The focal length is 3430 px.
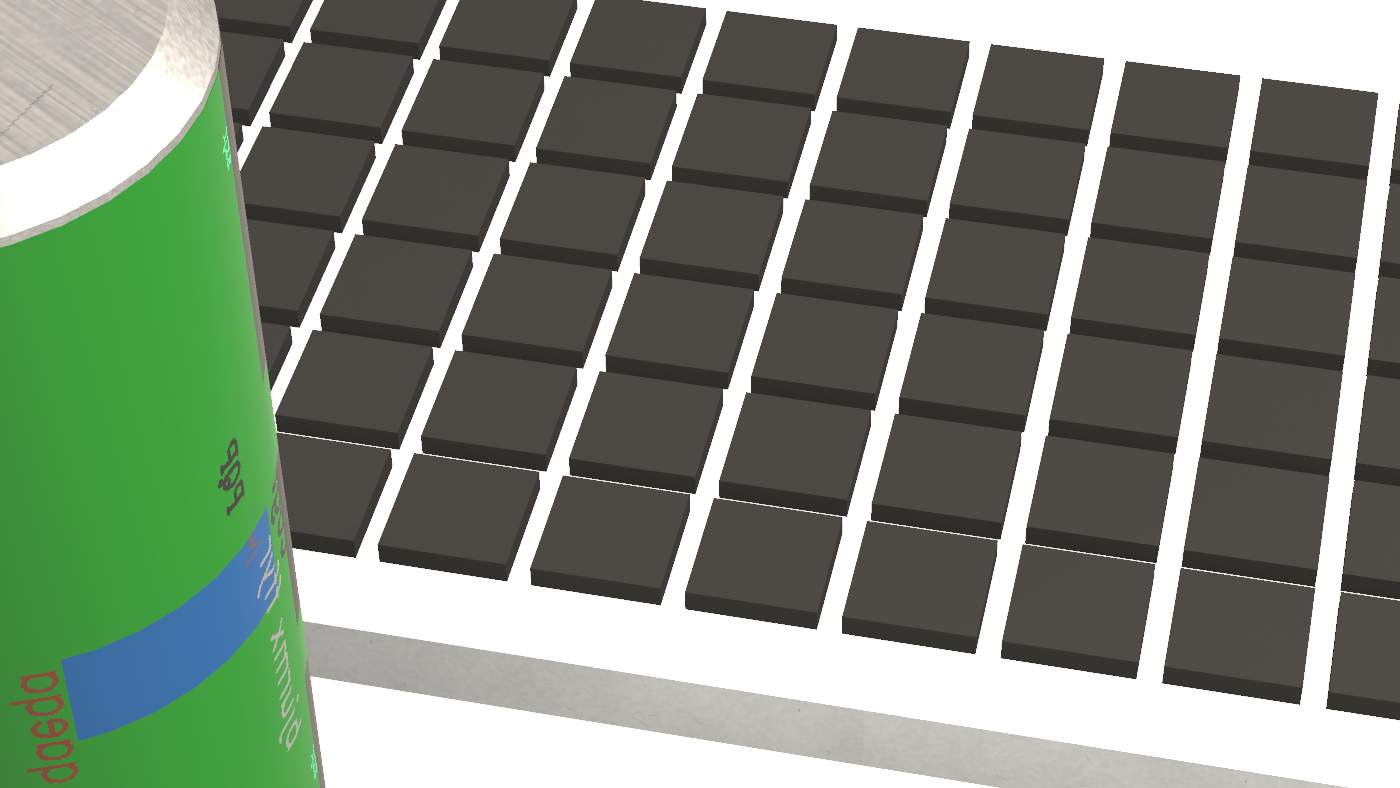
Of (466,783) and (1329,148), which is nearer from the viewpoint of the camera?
(466,783)

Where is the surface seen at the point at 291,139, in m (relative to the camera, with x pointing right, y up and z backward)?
(-0.056, 0.035, -0.469)

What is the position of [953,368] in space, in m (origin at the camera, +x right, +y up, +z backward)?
(0.032, 0.003, -0.435)

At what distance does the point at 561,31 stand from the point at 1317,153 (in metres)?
0.107

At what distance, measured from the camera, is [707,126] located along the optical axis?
47.0 centimetres

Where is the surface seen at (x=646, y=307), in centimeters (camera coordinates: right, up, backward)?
(-0.7, 1.1, -44.4)

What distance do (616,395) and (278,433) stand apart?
0.043 meters

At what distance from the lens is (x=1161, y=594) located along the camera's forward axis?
1.346 ft

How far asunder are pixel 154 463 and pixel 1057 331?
165 millimetres

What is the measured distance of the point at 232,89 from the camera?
47.7 centimetres

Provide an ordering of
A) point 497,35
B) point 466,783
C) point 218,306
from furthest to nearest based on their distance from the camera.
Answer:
point 497,35 > point 466,783 > point 218,306

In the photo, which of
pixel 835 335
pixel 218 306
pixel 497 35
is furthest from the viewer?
pixel 497 35

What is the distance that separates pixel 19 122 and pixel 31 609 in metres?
0.049

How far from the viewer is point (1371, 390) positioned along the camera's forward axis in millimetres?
431

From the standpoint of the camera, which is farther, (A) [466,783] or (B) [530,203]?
(B) [530,203]

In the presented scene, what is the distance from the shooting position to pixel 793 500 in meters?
0.420

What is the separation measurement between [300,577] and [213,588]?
88 millimetres

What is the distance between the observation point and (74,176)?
28.6cm

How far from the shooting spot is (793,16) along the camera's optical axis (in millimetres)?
492

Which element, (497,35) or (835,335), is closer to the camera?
(835,335)

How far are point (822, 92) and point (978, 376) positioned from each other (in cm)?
6.4

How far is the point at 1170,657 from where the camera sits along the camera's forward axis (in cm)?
39.9

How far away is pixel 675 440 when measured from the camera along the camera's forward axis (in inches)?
16.77
